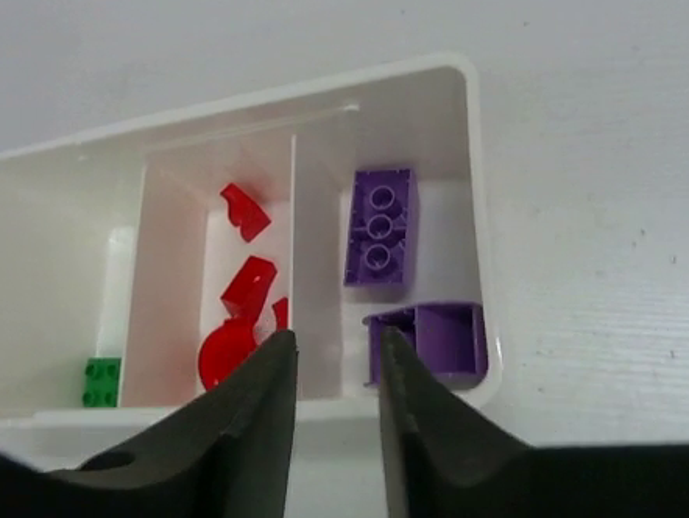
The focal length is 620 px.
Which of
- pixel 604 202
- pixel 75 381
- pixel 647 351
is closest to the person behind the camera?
pixel 647 351

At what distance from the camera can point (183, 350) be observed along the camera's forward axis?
0.336 m

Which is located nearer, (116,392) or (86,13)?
(116,392)

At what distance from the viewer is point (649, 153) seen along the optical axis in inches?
11.94

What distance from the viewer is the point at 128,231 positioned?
0.399 meters

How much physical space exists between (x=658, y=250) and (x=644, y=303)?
2.7cm

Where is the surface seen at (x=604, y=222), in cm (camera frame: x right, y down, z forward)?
(12.8, -1.8, 30.1)

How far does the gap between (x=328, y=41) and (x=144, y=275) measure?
7.51 inches

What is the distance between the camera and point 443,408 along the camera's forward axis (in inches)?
3.66

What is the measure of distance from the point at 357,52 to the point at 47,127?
241mm

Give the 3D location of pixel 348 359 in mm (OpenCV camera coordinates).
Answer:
(2, 52, 320)

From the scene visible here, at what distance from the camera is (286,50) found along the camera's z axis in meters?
0.402

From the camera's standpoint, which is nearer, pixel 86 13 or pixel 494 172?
pixel 494 172

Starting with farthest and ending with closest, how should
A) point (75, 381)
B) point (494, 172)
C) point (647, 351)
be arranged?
point (75, 381)
point (494, 172)
point (647, 351)

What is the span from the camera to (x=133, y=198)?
36.4cm

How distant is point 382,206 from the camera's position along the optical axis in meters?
0.323

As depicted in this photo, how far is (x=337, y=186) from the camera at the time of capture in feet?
1.110

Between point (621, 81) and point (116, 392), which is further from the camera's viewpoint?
point (116, 392)

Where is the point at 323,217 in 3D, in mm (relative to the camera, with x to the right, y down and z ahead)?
(-11, -21, 315)

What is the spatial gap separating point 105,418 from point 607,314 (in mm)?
228

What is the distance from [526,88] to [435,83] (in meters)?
0.103

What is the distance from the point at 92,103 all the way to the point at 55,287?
0.518ft

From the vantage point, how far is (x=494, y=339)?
21.0cm
